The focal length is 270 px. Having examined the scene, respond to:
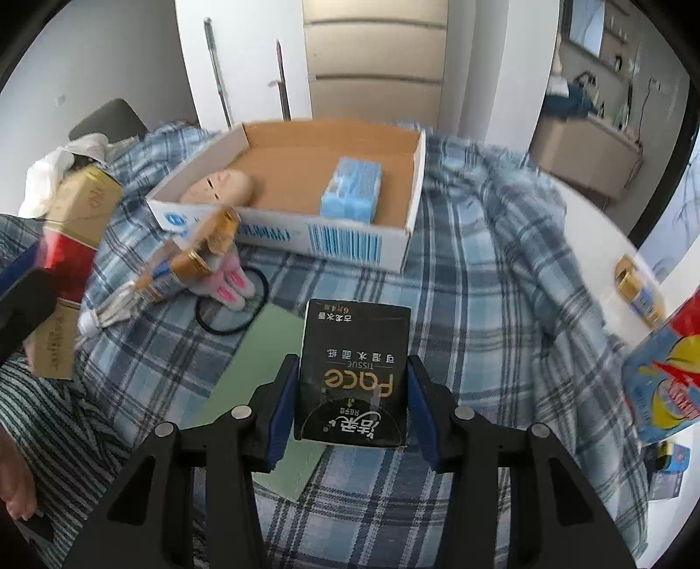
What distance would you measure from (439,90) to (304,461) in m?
1.144

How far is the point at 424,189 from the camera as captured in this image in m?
0.252

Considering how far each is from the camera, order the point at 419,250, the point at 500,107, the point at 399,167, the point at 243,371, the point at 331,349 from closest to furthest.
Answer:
the point at 331,349
the point at 243,371
the point at 419,250
the point at 399,167
the point at 500,107

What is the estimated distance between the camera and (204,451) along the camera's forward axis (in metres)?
0.060

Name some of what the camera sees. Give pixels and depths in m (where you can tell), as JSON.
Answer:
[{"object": "green sheet", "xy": [258, 350], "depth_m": 0.145}, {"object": "black tissue pack", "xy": [354, 350], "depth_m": 0.111}, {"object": "beige round disc", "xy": [223, 186], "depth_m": 0.233}, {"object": "open cardboard box", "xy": [284, 174], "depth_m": 0.269}, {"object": "small gold box", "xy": [638, 288]}, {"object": "red drink bottle", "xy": [670, 371]}]

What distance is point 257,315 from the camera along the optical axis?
16.9 cm

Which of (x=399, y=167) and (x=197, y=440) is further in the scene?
(x=399, y=167)

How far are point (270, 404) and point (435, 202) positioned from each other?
0.747 ft

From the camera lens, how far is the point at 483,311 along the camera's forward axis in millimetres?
168

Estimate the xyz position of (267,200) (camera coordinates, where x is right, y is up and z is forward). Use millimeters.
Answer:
(-79, 88, 241)

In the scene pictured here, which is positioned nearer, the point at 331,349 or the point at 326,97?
the point at 331,349

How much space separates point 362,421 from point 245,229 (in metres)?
0.159

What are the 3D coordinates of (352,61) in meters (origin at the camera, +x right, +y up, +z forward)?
(0.012, 0.864, 0.732)

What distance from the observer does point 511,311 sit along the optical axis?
0.164m

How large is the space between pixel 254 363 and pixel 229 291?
0.181ft

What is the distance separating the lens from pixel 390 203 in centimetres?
23.3

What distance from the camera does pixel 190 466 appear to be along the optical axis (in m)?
0.060

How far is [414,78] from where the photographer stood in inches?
29.93
